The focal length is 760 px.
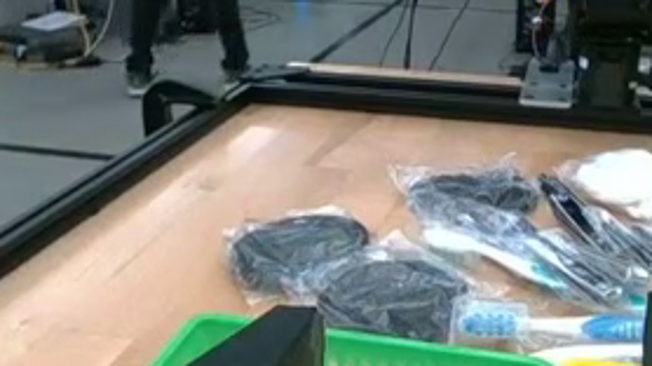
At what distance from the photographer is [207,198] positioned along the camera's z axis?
0.586 metres

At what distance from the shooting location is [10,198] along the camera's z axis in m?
2.780

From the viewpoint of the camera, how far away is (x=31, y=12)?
5001 mm

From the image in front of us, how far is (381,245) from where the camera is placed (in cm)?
48.6

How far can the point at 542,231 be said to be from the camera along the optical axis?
479 millimetres

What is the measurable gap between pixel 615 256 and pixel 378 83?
418 mm

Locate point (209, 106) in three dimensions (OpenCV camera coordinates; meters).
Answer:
(-0.108, -0.073, 0.742)

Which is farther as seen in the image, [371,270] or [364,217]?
[364,217]

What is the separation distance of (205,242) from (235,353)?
44.1 cm

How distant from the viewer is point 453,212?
0.523 m

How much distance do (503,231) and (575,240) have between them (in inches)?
1.85

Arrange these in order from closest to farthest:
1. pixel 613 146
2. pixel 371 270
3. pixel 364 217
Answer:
pixel 371 270, pixel 364 217, pixel 613 146

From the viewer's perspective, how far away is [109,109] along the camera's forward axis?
3689 millimetres

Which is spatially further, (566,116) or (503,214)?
(566,116)

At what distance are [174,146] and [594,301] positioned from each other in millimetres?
394

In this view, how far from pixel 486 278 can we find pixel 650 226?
0.484 ft

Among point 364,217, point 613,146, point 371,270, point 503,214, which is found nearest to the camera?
point 371,270

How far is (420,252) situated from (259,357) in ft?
1.289

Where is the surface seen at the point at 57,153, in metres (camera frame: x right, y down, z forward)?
(-1.053, -0.116, 3.144)

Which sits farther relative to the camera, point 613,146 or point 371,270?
point 613,146

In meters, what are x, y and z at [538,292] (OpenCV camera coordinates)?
(0.125, 0.064, 0.435)

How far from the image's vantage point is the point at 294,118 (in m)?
0.760

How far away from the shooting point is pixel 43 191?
2831 mm
